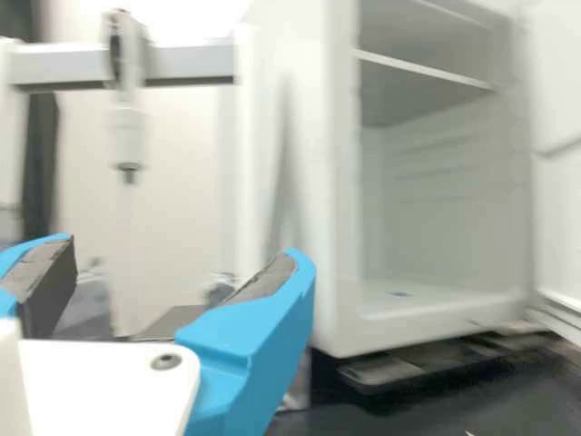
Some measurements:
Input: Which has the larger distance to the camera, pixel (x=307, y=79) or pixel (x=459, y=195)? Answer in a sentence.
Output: That's pixel (x=459, y=195).
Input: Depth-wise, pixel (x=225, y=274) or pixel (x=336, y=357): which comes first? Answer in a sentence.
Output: Pixel (x=336, y=357) is closer.
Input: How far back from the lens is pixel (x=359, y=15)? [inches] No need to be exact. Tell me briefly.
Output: Maybe 19 inches.
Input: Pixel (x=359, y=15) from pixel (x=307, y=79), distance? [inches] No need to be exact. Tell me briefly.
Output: Best guess: 5 inches.
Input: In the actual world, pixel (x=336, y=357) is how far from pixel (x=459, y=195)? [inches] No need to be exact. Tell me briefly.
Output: Just about 13 inches.
